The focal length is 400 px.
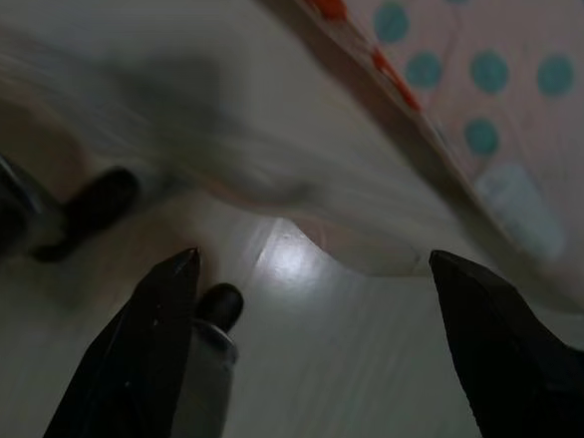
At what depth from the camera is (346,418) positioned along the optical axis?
0.677 m

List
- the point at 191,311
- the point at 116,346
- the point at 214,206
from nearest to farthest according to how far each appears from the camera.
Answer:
1. the point at 116,346
2. the point at 191,311
3. the point at 214,206

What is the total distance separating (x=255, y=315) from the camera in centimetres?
64.9

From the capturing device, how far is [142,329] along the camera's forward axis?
7.6cm

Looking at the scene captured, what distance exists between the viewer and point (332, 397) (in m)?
0.672

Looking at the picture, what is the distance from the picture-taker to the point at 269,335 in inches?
25.75

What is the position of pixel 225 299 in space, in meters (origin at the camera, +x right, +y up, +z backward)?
(-0.100, -0.120, -0.607)

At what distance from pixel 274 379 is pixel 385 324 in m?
0.199

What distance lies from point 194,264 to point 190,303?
10 millimetres

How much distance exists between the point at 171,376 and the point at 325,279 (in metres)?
0.578

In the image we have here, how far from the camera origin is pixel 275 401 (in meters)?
0.663

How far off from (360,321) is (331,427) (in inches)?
7.14

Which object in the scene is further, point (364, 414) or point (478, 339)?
point (364, 414)

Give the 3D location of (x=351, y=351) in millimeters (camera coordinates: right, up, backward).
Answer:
(95, -215, -669)

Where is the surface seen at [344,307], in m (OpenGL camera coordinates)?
(0.083, -0.142, -0.662)

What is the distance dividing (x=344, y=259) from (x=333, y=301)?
70mm

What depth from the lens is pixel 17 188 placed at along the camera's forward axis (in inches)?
12.33

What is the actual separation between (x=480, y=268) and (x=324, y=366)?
2.012 feet

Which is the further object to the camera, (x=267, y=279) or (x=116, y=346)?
(x=267, y=279)

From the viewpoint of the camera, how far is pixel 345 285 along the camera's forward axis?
2.160 ft

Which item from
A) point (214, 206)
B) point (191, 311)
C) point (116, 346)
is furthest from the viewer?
point (214, 206)

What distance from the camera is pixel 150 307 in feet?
0.265

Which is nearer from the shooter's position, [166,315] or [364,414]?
[166,315]
